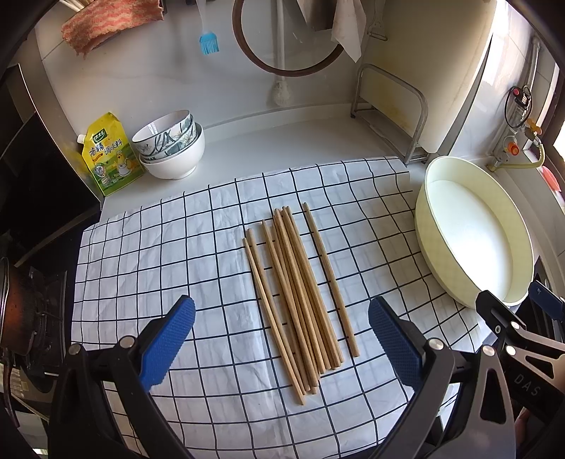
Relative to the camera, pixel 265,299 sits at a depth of 26.4 cm.
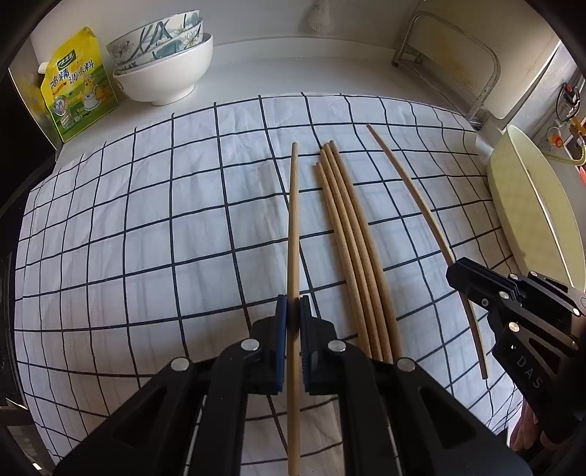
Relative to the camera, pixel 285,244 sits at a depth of 15.9 cm.
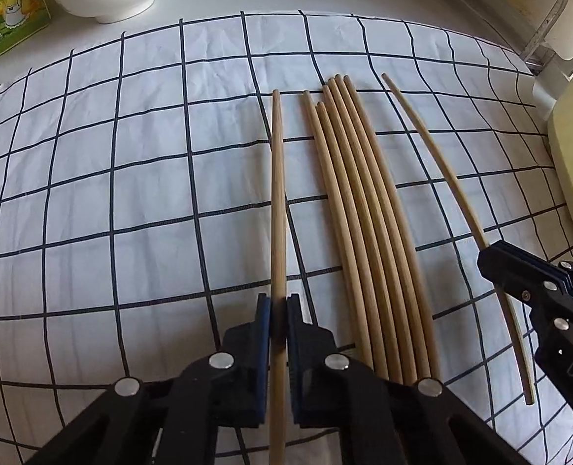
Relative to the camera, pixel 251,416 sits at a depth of 6.7 cm.
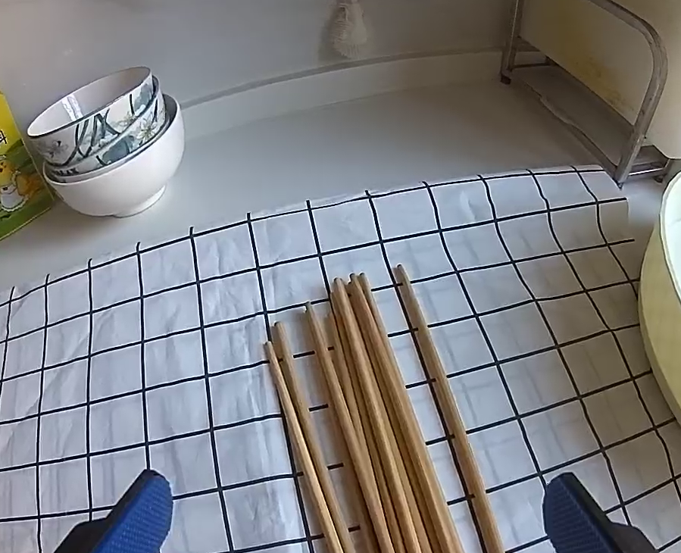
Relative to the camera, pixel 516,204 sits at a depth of 35.6 cm.
